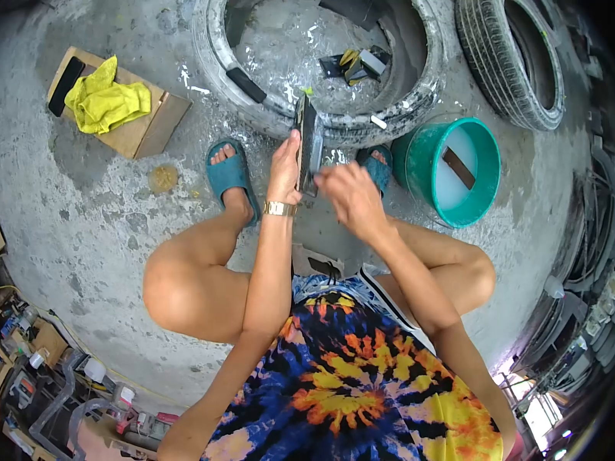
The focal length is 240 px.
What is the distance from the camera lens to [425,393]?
0.197 m

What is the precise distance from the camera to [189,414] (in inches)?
7.33

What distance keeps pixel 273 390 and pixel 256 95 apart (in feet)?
1.459

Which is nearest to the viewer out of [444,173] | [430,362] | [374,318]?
[430,362]

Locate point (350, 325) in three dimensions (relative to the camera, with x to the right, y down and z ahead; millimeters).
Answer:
(77, 165, 385)

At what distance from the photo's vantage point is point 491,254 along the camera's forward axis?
92.5 centimetres

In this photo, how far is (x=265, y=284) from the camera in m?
0.364

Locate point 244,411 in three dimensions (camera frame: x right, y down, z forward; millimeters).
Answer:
(-62, 193, 190)

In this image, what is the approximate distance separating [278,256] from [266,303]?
78mm

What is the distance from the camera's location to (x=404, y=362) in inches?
10.33

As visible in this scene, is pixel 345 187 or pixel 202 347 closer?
pixel 345 187

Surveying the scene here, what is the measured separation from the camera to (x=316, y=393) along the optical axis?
229 millimetres

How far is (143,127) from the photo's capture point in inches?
15.04

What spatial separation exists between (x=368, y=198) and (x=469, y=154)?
470 mm

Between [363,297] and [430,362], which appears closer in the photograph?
[430,362]

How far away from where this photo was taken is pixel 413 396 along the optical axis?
0.196 meters

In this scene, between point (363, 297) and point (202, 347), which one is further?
point (202, 347)

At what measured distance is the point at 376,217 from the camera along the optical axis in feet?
1.168

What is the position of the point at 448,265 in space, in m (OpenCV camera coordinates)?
(0.294, 0.073, 0.426)

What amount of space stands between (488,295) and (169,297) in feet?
1.753

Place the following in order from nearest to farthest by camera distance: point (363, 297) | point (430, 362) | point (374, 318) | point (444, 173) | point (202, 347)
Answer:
point (430, 362) < point (374, 318) < point (363, 297) < point (444, 173) < point (202, 347)

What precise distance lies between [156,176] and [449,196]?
83.5cm

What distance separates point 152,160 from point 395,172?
73.8 centimetres
